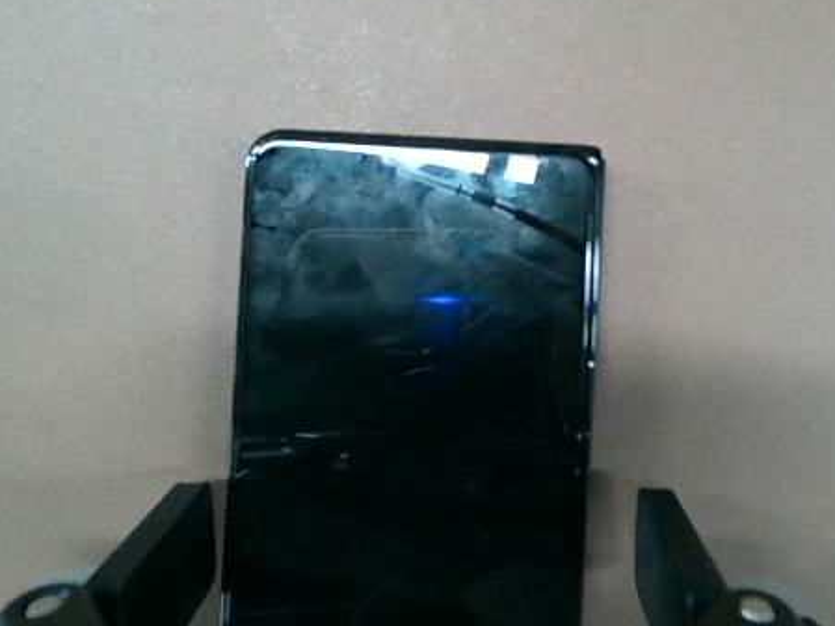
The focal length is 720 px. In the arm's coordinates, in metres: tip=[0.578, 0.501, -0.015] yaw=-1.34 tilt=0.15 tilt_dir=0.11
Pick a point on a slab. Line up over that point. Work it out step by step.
Slab: at (415, 430)
Where the gripper would land: (431, 506)
Gap right in the picture ≈ -0.002 m
Gap up in the picture ≈ 0.022 m
Picture right, in the arm's axes = (cos(yaw), sin(yaw)) = (cos(-1.34), sin(-1.34)) = (0.229, -0.973)
Picture up, in the arm's axes = (-sin(yaw), cos(yaw)) = (0.973, 0.229)
Move = gap right × picture right + gap up × picture up = -0.002 × (0.229, -0.973) + 0.022 × (0.973, 0.229) = (0.021, 0.007) m
New position = tip + move = (0.578, 0.501) + (0.021, 0.007) = (0.599, 0.508) m
Distance to move = √(0.021² + 0.007²) = 0.022 m
Lined up before moving (within 0.02 m)? 0.022 ≥ 0.02, so no
